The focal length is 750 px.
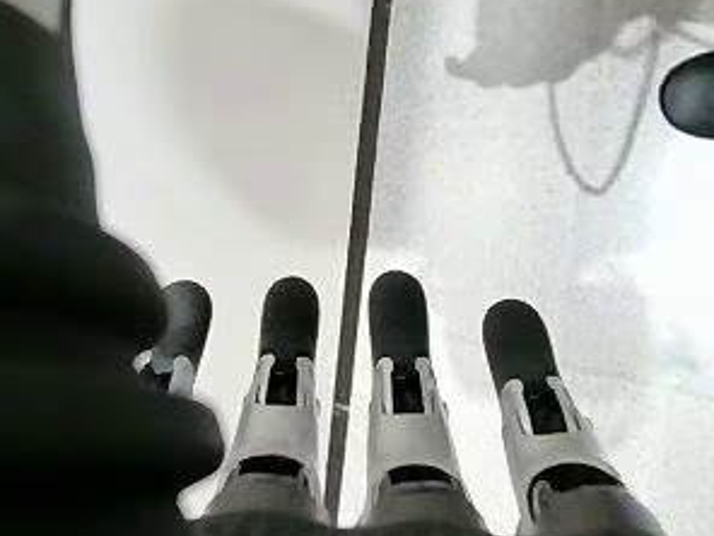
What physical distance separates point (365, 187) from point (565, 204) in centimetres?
16.7

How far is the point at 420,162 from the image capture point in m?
0.665

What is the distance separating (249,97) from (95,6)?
0.474 ft

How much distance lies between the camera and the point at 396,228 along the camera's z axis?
682 mm

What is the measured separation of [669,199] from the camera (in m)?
0.612

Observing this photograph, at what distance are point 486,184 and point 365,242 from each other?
0.121 m

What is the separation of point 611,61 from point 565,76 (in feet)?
0.116

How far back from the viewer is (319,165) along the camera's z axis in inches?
22.39

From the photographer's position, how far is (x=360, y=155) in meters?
0.642

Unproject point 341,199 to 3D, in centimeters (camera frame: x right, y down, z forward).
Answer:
(-1.3, -5.7, 61.6)

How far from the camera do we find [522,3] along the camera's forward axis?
0.613 m

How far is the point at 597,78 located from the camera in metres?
0.608

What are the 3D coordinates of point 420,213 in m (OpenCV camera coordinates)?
(0.057, -0.049, 0.674)

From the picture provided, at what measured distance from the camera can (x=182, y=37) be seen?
0.380m

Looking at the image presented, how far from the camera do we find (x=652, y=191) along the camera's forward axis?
2.016 feet

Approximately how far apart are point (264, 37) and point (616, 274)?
0.353 meters

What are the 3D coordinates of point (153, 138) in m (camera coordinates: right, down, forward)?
(-0.104, -0.066, 0.377)
